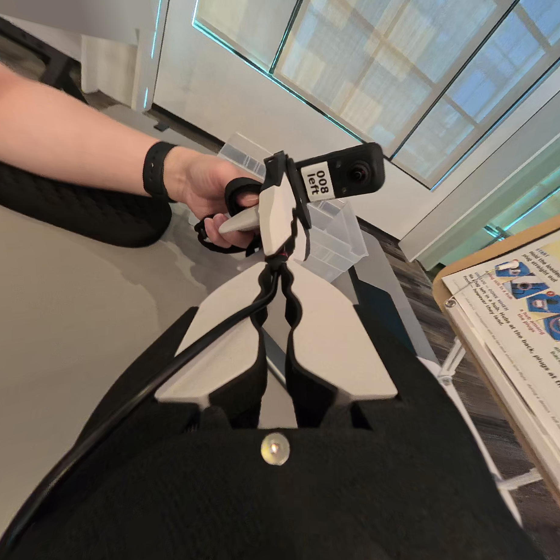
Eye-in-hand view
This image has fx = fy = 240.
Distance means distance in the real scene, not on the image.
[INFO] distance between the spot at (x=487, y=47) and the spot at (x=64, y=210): 3.433 m
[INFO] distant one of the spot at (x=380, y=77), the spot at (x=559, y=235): the spot at (x=380, y=77)
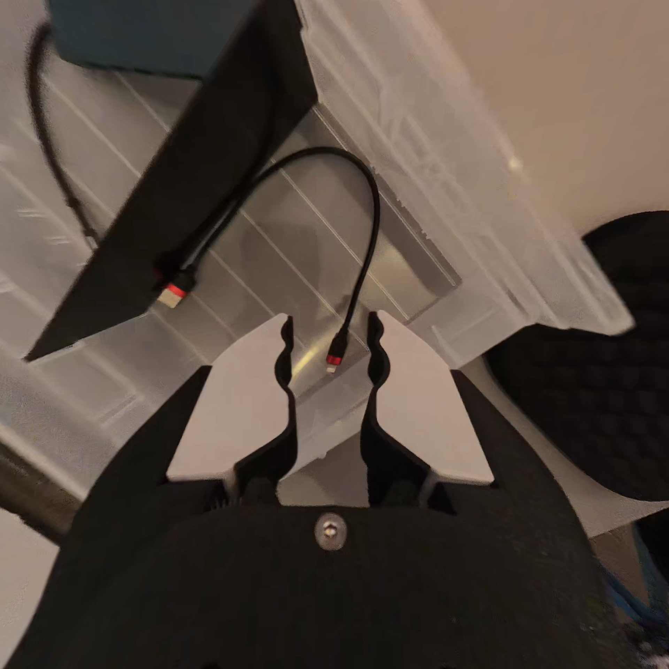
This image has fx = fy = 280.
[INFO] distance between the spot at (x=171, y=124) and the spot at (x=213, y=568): 0.213 m
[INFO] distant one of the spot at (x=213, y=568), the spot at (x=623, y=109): the spot at (x=623, y=109)
